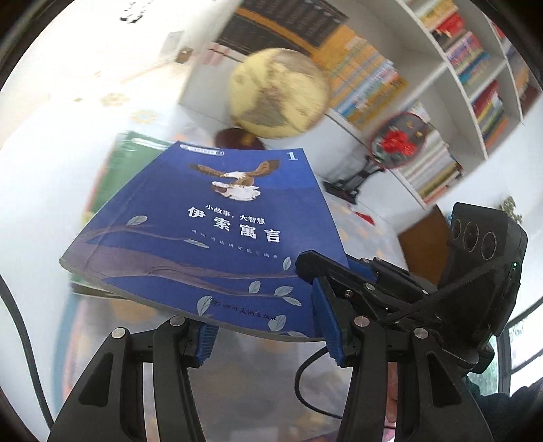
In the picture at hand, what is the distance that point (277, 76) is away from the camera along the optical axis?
0.855 ft

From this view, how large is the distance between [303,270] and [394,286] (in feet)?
0.261

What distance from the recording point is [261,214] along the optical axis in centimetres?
16.9

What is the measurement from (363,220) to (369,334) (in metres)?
0.647

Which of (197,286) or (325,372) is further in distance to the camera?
(325,372)

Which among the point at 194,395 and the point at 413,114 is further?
the point at 413,114

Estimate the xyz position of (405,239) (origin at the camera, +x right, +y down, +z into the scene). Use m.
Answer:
(0.631, 0.059, 0.820)

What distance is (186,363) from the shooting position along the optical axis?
0.200ft

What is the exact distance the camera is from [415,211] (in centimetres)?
74.5

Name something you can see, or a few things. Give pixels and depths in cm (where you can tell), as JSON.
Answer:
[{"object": "white bookshelf", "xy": [438, 73]}, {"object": "green book", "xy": [136, 146], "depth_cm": 22.4}]

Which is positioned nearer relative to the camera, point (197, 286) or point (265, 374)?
point (197, 286)

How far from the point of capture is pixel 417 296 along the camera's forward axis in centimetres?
12.7

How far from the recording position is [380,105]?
1.566ft

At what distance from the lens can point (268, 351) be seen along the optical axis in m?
0.240

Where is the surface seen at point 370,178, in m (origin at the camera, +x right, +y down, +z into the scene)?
(0.332, -0.161, 0.622)

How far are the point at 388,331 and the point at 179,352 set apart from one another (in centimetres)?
8.4

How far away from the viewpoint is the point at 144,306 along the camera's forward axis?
188mm

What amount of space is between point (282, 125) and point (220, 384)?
38.3 centimetres
